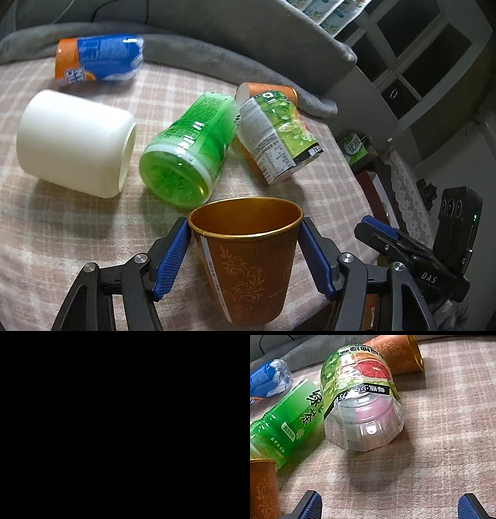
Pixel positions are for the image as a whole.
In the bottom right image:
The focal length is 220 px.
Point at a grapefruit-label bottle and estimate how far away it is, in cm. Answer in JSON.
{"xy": [361, 402], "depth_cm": 18.5}
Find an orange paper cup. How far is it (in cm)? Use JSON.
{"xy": [251, 501], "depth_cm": 15.6}
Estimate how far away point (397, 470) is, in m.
0.21
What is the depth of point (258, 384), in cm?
35.2
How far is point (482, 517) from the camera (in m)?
0.09
